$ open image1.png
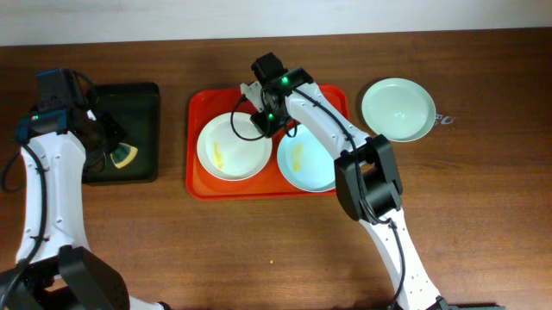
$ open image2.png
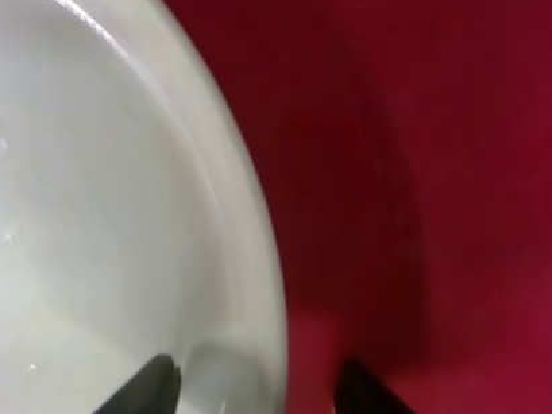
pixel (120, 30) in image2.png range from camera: 9.4 centimeters
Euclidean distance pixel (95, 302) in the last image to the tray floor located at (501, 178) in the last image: 9.4 centimeters
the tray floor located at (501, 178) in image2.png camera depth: 8.8 centimeters
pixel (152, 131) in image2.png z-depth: 9.6 centimeters
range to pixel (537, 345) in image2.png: 9.2 centimeters
